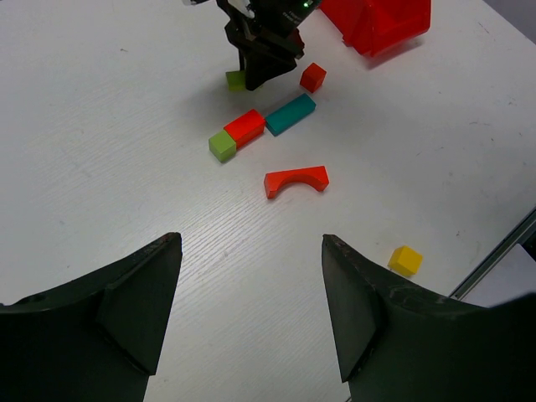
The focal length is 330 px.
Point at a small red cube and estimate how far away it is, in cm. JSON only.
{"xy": [313, 75], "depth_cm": 45.6}
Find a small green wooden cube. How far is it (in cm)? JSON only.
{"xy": [222, 146], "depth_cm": 40.2}
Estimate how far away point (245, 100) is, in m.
0.46
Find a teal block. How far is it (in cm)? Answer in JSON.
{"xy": [302, 106], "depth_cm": 45.2}
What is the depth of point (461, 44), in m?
0.55
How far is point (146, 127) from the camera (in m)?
0.43
